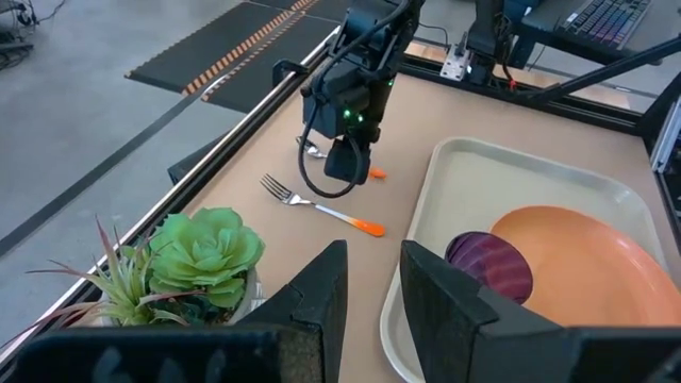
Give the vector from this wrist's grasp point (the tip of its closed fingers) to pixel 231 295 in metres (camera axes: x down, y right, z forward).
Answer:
(0.062, -0.101, 0.168)

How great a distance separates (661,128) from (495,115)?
0.312 m

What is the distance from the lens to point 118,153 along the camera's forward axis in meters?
1.879

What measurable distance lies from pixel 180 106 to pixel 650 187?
222.3 centimetres

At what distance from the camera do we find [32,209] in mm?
1620

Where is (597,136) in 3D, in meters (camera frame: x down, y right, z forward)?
(-0.120, 0.522, 0.702)

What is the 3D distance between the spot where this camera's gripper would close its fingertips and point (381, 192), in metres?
0.460

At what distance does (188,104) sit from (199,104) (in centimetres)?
6.8

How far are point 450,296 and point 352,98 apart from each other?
1.169ft

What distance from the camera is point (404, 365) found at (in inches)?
14.87

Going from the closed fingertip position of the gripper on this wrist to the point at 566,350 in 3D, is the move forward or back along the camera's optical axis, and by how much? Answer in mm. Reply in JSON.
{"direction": "back", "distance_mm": 71}

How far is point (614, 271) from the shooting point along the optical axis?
0.467 m

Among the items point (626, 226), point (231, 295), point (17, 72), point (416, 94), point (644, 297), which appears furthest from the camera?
point (17, 72)

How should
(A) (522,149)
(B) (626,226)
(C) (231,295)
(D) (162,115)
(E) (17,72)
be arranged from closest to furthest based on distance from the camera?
(C) (231,295) → (B) (626,226) → (A) (522,149) → (D) (162,115) → (E) (17,72)

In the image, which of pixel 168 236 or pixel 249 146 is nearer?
pixel 168 236

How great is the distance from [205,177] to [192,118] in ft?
5.487

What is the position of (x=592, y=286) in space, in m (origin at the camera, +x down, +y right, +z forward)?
(0.122, 0.331, 0.454)

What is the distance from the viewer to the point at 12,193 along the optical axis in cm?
167.6

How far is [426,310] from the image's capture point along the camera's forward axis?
0.270 ft

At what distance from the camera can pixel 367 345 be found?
40.9 cm

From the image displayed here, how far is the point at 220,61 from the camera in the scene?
2401 mm

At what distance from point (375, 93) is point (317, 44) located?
2.423 m

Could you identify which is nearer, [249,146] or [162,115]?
[249,146]

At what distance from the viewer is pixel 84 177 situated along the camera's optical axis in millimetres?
1763

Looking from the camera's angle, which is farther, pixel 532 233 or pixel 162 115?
pixel 162 115

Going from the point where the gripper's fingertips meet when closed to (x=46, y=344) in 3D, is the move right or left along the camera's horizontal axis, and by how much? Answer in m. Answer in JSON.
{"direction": "left", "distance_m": 0.041}

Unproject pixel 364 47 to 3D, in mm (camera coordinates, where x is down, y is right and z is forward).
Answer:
(-169, 24, 394)
